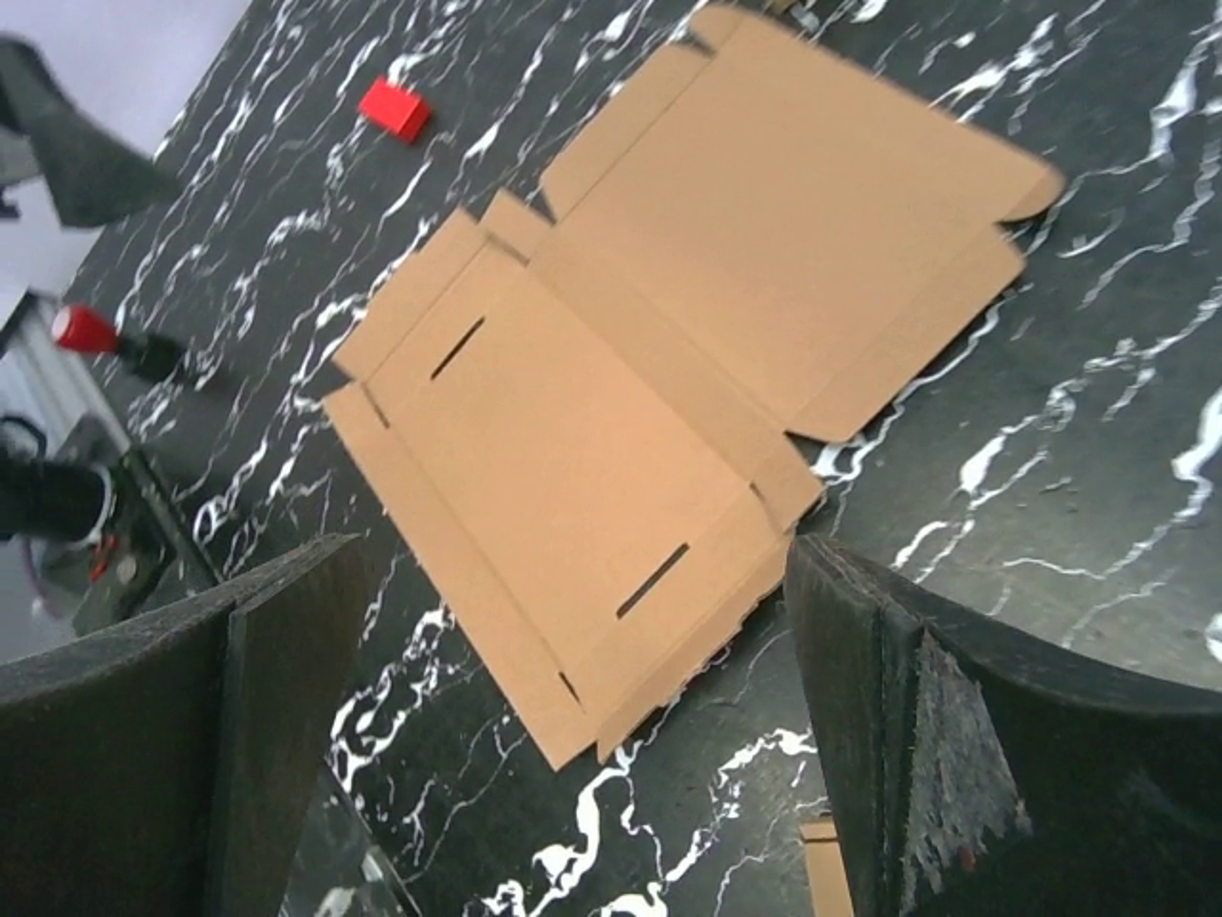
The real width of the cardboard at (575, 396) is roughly 13.6 inches.
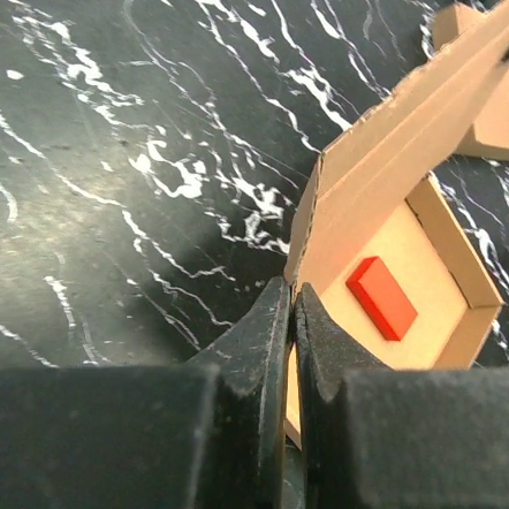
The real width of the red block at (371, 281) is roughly 1.2 inches.
